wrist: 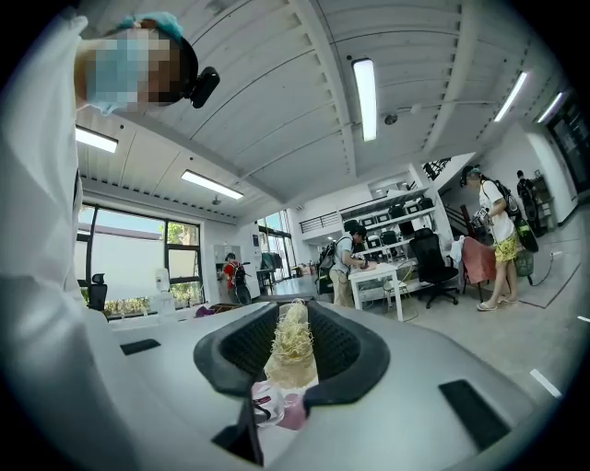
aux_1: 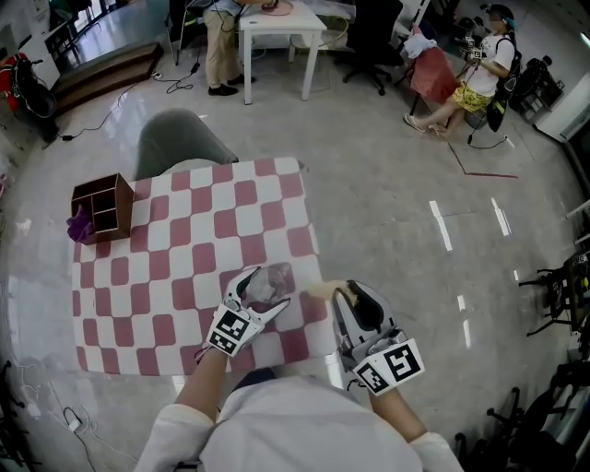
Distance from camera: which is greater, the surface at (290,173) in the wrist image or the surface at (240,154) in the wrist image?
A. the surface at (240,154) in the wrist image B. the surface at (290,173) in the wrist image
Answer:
B
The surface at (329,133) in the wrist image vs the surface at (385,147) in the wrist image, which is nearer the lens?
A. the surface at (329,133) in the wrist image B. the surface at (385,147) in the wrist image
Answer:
A
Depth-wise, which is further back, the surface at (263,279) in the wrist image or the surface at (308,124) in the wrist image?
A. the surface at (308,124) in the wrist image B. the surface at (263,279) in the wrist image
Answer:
B
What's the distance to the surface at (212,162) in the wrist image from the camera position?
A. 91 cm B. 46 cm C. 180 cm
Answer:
C
